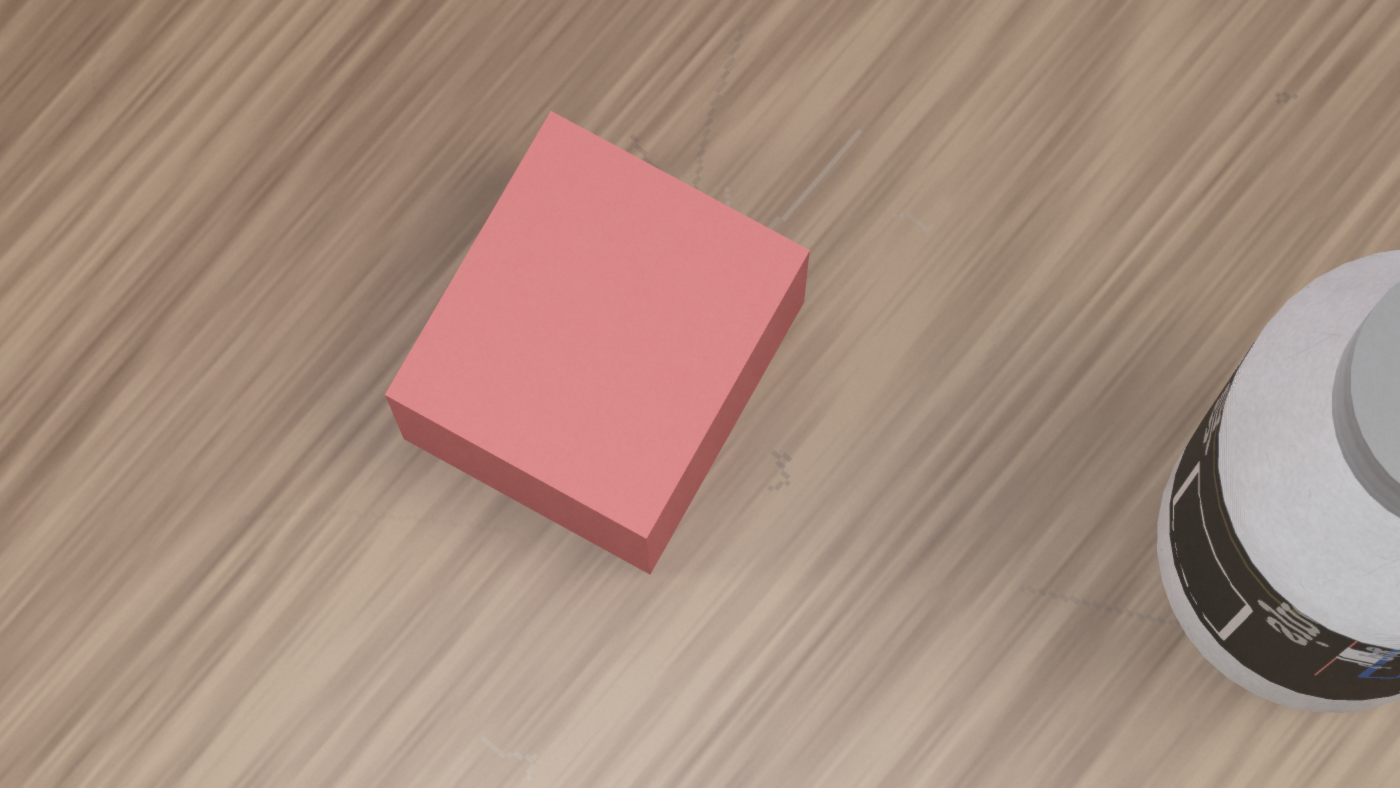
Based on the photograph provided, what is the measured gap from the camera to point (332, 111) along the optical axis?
0.54 metres

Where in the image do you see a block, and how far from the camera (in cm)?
(599, 342), 50.1 cm

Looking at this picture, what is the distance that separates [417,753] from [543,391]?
58 millimetres

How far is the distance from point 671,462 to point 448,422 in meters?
0.03

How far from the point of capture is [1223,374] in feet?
1.75

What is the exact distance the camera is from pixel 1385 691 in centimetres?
50.0

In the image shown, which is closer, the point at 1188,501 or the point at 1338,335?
the point at 1338,335

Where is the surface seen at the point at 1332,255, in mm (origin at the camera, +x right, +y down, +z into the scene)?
(90, -20, 535)

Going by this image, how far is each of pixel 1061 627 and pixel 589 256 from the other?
0.09m

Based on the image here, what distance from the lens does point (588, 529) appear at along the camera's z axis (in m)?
0.52

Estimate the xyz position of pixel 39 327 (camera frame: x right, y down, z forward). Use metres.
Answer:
(-0.094, -0.009, 0.534)

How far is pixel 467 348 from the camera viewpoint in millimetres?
501

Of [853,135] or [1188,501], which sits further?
[853,135]

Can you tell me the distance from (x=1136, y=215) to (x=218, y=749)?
0.491 feet

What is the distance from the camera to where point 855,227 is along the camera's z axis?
536 mm

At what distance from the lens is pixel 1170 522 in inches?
20.12

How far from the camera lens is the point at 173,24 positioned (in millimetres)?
542

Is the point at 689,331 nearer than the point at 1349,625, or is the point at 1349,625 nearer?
the point at 1349,625
